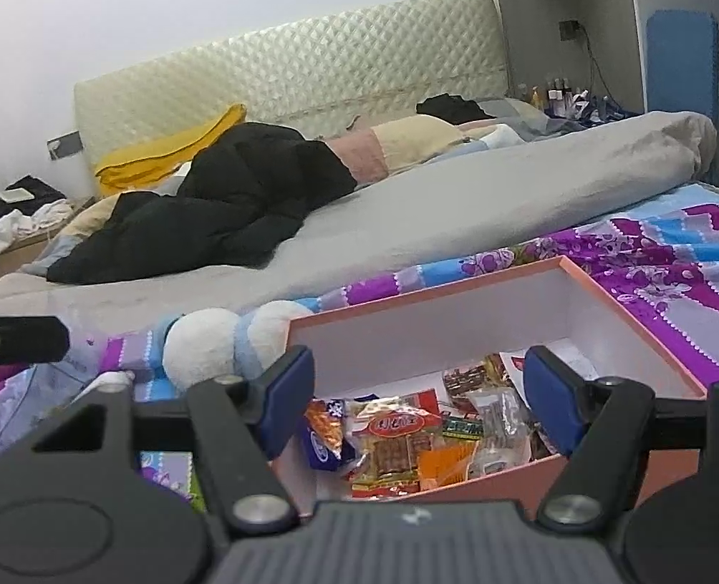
Along the viewing direction, how far away is pixel (x=415, y=21)? about 195.0 centimetres
I'm wondering how far pixel (x=668, y=15) is from the pink open box near (x=639, y=330). about 172.0 centimetres
